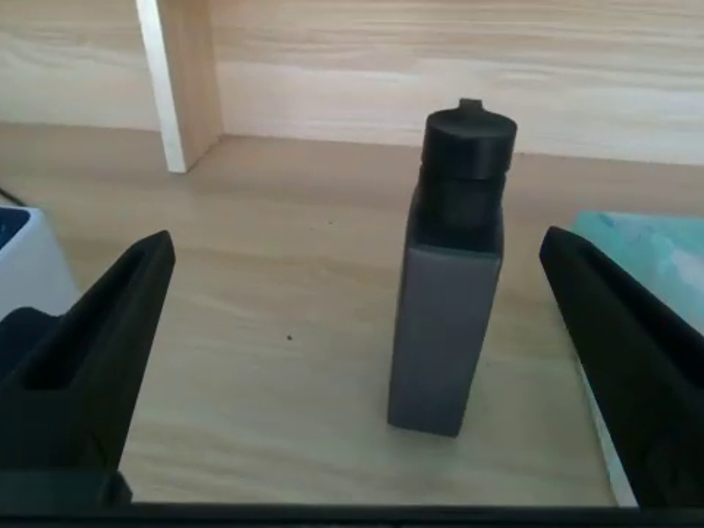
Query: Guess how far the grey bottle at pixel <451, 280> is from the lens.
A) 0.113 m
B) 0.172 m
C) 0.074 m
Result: B) 0.172 m
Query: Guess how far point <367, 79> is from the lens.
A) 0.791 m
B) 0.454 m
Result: B) 0.454 m
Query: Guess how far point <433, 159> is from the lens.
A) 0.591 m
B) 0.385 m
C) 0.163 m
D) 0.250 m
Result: C) 0.163 m
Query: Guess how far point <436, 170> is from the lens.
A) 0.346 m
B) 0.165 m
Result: B) 0.165 m
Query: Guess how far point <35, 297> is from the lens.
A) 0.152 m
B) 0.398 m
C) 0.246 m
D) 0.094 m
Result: C) 0.246 m
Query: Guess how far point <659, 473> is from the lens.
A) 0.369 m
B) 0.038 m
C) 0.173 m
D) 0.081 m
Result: D) 0.081 m
